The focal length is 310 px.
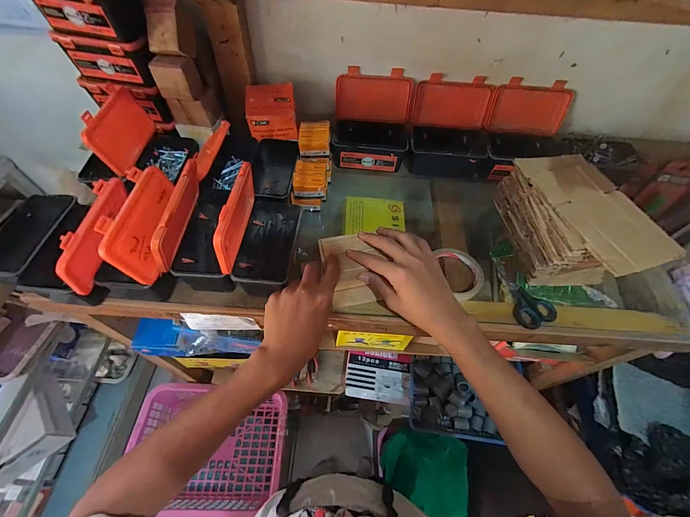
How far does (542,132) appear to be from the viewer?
603 millimetres

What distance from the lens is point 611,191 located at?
0.45m

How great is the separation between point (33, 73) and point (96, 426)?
1292mm

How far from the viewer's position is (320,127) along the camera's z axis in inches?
20.56

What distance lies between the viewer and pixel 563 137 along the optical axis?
23.29 inches

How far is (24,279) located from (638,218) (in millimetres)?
811

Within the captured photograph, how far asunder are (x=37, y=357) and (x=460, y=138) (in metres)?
1.33

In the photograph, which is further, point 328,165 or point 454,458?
point 454,458

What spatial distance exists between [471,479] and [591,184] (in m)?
1.14

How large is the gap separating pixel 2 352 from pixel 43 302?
0.84m

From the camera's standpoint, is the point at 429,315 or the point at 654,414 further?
the point at 654,414

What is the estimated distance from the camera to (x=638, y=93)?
1.880ft

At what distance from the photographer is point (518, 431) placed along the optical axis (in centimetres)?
35.3

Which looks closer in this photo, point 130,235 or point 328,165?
point 130,235

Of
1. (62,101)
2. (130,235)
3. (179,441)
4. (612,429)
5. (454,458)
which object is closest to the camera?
(179,441)

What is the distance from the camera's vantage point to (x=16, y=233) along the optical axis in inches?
17.78

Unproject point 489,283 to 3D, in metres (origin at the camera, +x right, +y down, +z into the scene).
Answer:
(0.335, 0.058, 0.711)

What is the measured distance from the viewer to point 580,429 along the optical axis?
0.70 meters

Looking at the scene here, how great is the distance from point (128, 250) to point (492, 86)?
65.0 cm

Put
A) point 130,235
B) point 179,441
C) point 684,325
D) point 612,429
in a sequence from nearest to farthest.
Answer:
point 179,441 → point 130,235 → point 684,325 → point 612,429

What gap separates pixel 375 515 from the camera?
459mm

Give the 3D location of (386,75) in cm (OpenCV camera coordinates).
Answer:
(7.6, -33.9, 56.5)

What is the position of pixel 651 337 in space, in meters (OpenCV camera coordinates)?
(0.450, 0.117, 0.449)
